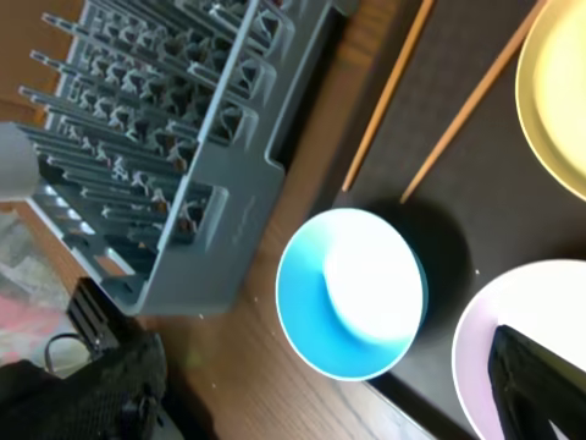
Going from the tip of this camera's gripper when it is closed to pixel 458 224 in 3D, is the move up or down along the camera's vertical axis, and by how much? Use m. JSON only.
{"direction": "up", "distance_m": 0.031}

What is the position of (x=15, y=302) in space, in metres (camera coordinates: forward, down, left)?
(0.891, 0.178, 0.598)

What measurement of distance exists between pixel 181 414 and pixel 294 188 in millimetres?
274

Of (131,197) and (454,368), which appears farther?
(131,197)

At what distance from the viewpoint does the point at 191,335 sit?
0.445m

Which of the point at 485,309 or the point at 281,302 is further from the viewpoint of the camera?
the point at 281,302

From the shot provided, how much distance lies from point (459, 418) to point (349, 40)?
1.048 ft

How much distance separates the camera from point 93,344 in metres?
0.518

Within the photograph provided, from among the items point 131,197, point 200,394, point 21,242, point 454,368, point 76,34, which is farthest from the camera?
point 21,242

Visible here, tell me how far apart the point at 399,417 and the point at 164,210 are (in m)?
0.345

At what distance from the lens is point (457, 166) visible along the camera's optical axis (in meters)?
0.283

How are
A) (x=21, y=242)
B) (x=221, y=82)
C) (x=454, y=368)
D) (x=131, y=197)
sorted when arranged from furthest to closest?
(x=21, y=242) → (x=131, y=197) → (x=221, y=82) → (x=454, y=368)

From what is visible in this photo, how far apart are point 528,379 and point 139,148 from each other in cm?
51.2

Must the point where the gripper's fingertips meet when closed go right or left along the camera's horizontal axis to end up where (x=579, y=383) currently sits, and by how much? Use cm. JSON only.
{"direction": "right", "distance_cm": 4.3}

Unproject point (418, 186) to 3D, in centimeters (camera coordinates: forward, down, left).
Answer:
(29.9, -2.6, -9.7)

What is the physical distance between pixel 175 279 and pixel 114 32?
443mm

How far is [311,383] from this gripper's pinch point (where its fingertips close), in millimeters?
269

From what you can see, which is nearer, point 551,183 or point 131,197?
point 551,183

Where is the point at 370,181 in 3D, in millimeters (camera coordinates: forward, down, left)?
(325, -32, -65)

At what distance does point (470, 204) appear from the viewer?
273 millimetres

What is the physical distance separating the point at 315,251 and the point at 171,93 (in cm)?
28.5

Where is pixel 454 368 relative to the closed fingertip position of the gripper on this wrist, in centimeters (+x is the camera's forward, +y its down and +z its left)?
(12.9, 5.2, -8.8)

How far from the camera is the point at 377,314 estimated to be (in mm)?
303

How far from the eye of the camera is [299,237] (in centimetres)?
30.7

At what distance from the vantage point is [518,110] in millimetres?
245

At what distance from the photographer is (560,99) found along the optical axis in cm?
24.4

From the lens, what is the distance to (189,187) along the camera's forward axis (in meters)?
0.327
